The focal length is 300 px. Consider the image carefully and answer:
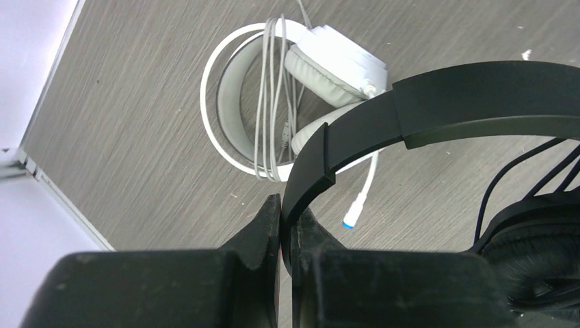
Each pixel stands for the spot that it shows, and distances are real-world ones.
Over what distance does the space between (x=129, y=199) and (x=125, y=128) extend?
116mm

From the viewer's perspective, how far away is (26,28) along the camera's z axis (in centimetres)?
43.8

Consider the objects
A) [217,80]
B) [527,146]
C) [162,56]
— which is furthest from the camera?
[162,56]

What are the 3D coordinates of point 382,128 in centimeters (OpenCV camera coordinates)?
(2.5, -1.0, 8.1)

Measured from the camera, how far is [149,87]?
0.433 meters

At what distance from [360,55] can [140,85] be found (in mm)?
339

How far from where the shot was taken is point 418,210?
34.4 cm

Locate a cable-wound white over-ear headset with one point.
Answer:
(229, 102)

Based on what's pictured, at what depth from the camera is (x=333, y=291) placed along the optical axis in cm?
3.1

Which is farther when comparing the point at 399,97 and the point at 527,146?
the point at 527,146

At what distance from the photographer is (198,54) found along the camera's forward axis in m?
0.400

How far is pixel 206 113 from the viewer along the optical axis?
37.0 centimetres

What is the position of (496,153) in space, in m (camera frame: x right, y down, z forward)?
(0.218, -0.013, 0.310)

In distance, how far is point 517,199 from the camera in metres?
0.311

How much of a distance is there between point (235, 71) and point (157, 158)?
19.6cm

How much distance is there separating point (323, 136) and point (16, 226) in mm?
660

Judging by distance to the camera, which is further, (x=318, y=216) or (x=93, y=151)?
(x=93, y=151)

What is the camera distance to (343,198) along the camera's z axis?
0.370 meters
